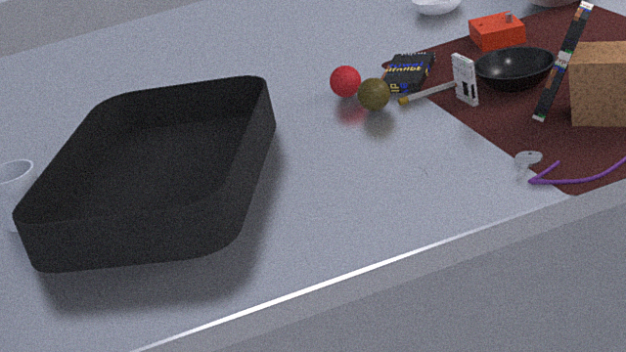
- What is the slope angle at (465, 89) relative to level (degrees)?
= 90
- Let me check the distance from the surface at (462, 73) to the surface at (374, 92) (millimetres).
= 103
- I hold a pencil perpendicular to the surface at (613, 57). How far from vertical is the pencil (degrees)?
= 0
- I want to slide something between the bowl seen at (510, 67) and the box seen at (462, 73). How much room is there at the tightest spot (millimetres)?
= 14
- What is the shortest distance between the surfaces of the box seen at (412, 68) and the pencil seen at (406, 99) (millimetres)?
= 15
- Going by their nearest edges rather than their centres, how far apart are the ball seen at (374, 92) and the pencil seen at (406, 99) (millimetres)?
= 10
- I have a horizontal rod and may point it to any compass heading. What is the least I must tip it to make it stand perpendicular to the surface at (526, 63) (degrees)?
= 41
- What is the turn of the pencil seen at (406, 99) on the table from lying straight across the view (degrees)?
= 19
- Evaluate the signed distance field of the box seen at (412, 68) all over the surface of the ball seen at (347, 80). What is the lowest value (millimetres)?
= 20
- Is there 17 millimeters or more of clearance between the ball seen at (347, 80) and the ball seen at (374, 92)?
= Yep
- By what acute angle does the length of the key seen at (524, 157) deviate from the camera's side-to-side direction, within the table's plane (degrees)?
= 64
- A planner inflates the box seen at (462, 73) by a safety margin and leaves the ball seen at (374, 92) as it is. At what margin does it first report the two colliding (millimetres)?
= 76
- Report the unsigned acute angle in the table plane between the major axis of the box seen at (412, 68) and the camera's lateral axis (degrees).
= 72
